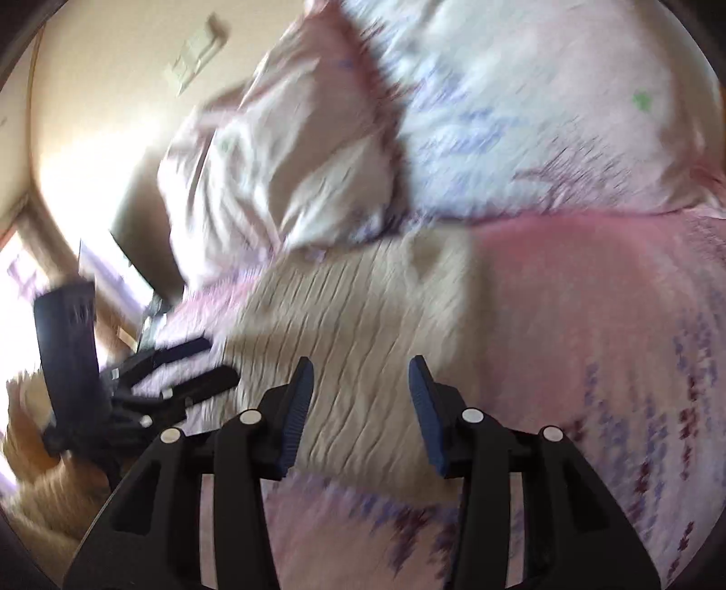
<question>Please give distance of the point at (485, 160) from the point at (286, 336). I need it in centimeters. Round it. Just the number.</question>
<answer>25</answer>
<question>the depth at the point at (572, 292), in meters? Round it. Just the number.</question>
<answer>0.18</answer>
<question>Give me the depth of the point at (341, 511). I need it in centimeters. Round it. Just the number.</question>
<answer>16</answer>
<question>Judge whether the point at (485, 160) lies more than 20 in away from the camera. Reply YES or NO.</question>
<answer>NO</answer>
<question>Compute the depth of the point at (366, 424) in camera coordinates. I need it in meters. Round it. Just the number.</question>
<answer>0.15</answer>
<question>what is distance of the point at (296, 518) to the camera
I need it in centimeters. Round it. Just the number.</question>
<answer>16</answer>
